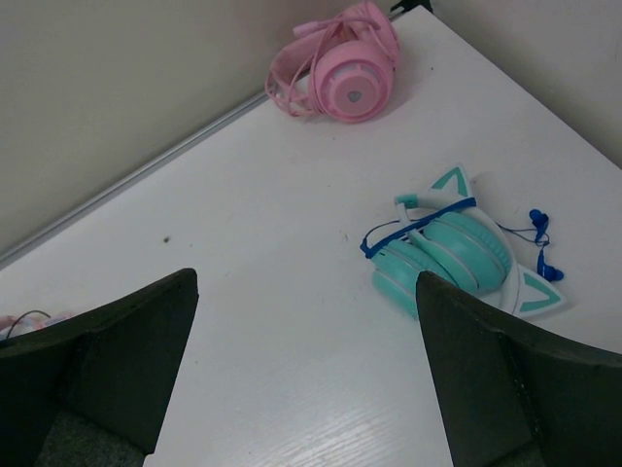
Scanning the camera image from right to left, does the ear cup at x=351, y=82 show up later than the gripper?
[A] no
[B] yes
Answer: A
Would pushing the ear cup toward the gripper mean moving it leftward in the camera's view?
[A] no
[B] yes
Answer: B
